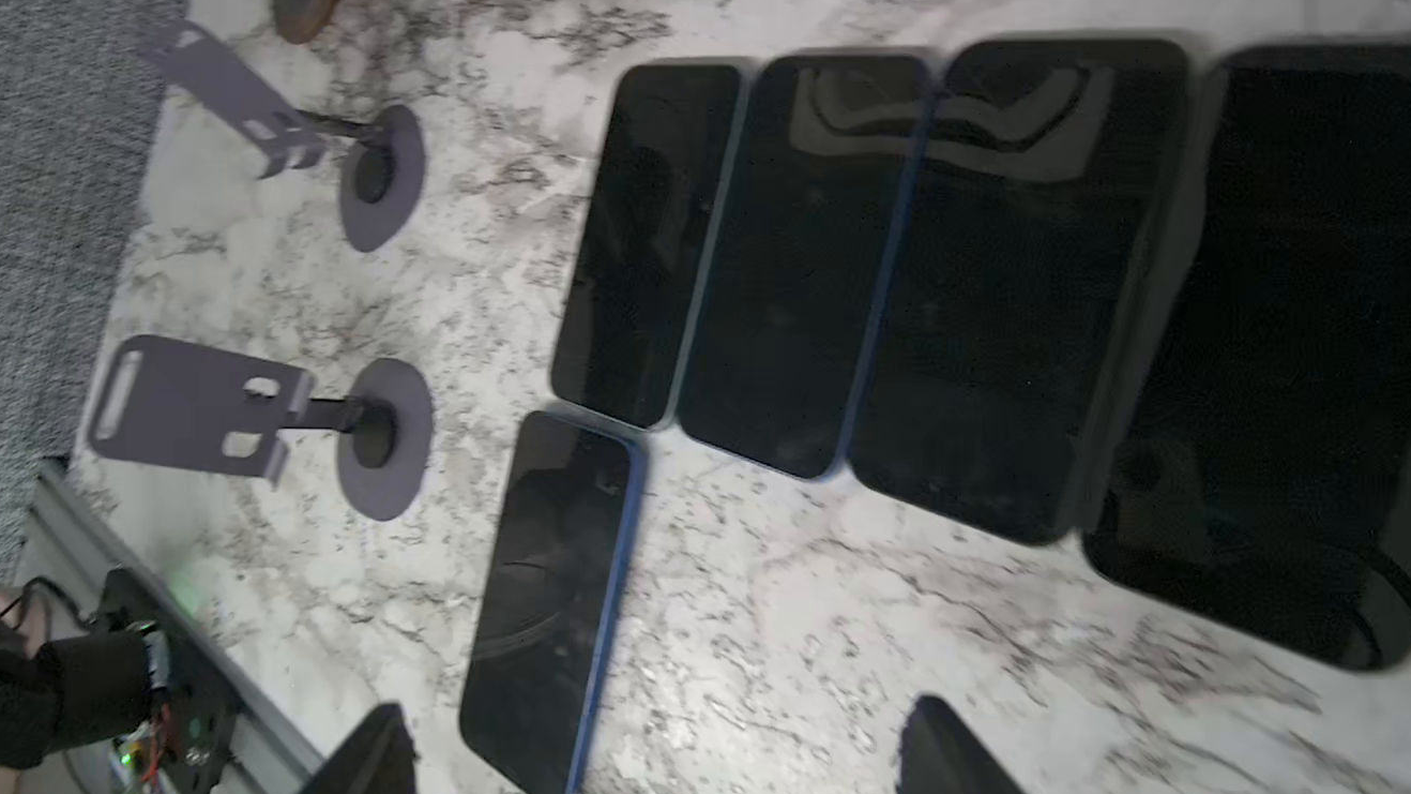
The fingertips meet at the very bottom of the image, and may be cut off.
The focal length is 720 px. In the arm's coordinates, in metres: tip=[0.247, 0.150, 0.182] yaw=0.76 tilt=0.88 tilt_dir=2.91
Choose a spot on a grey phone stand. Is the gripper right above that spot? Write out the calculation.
Grey phone stand: at (191, 405)
Going straight down, the gripper lands at: (925, 610)
Offset right in the picture ~ -0.300 m
Offset up in the picture ~ 0.076 m
Picture right, in the arm's axes = (cos(yaw), sin(yaw)) = (cos(0.76), sin(0.76)) = (0.725, 0.689)
Picture up, in the arm's axes = (-sin(yaw), cos(yaw)) = (-0.689, 0.725)
Move = offset right * picture right + offset up * picture up = -0.300 * (0.725, 0.689) + 0.076 * (-0.689, 0.725) = (-0.270, -0.152) m
New position = tip + move = (0.247, 0.150) + (-0.270, -0.152) = (-0.023, -0.002) m
Length of the move = sqrt((-0.270)**2 + (-0.152)**2) = 0.310 m
Lined up (within 0.02 m)? 0.310 >= 0.02, so no
